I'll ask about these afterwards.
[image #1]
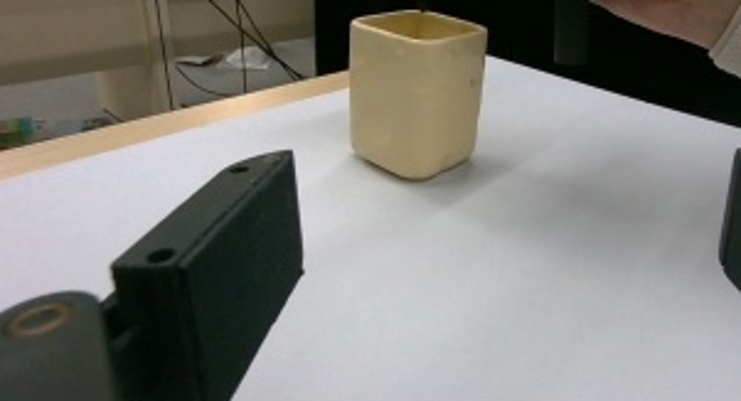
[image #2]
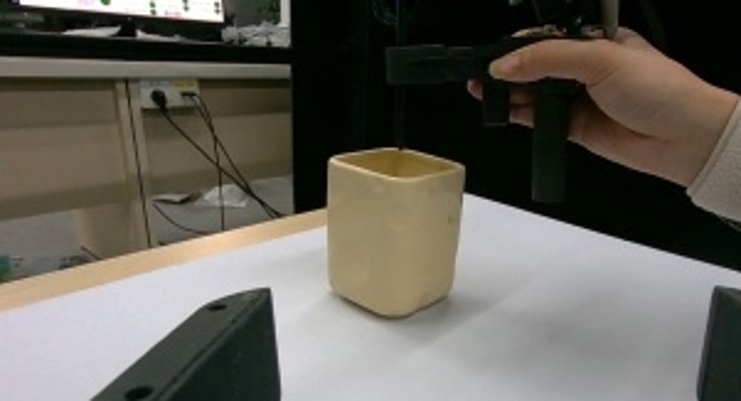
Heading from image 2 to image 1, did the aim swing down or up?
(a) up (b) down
(b)

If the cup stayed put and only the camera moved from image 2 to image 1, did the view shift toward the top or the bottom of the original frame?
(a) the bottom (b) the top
(a)

